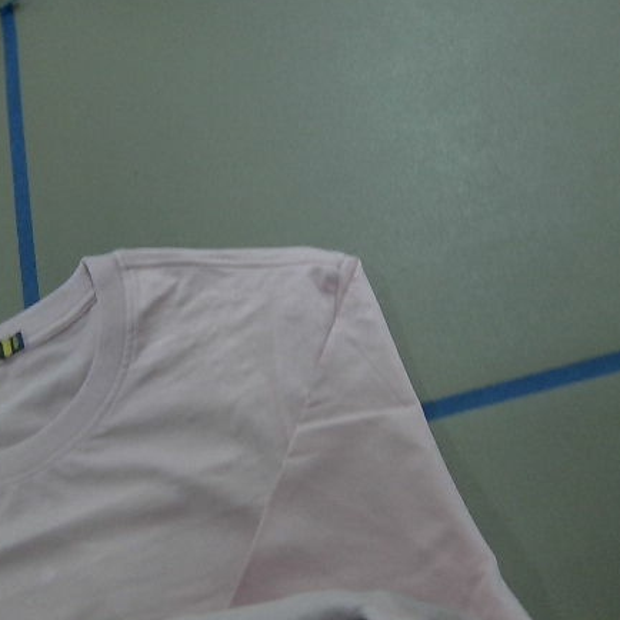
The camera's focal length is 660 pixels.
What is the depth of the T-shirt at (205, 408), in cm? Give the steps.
Physical size ~ 19.5 cm
Opposite edges: (205, 250), (205, 616)
Size in pixels = 616 - 250 = 366 px
Depth = focal length * physical size / size in pixels = 660 * 19.5 / 366 = 35.2 cm
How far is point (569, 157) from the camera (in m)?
0.38
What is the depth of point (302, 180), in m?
0.40
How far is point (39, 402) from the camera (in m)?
0.37
